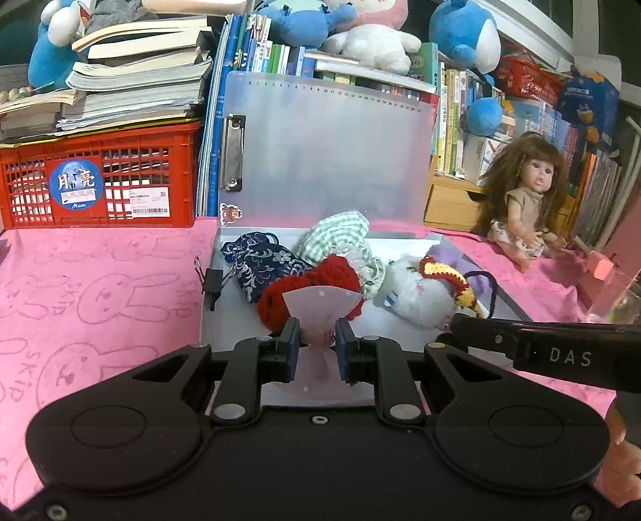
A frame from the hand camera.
(1) I'd like the distance from the camera to the spot at pixel (408,391). Report lengths in centimeters. No need to be exact. Number only.
Solution: 7
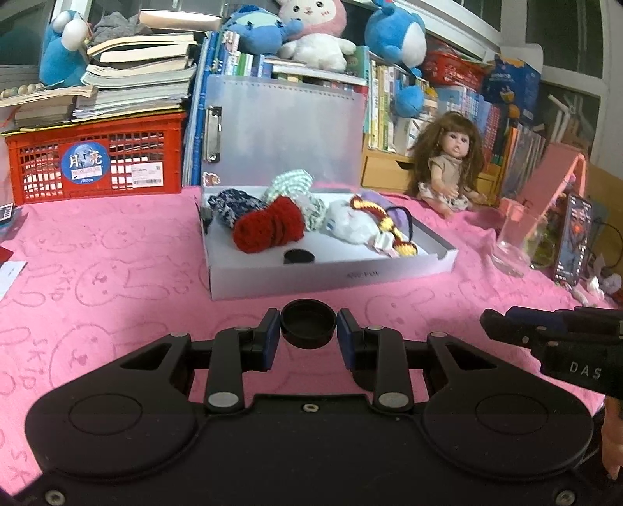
(2) I'd like the distance from the camera to the spot at pixel (291,156). Report lengths in centimeters. No need to be exact. Number only.
Solution: 54
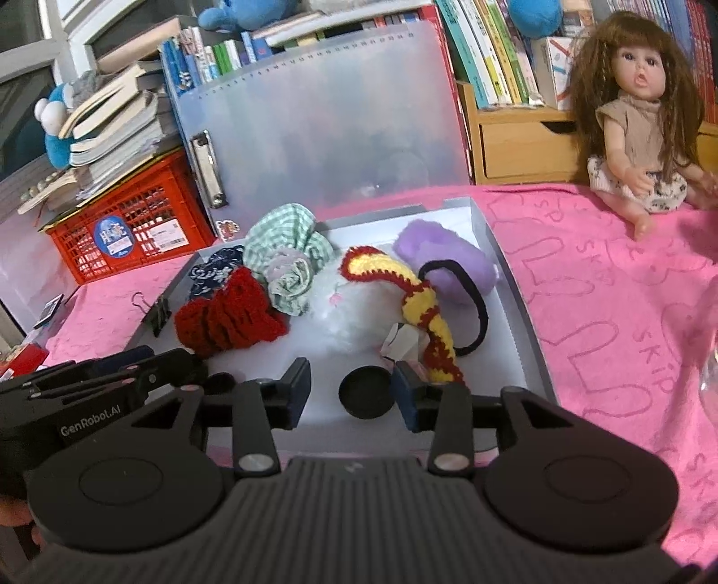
(3) I'd like the distance from the camera to the spot at pixel (216,109). Report lengths in centimeters. No need to be exact. Number only.
Solution: 34
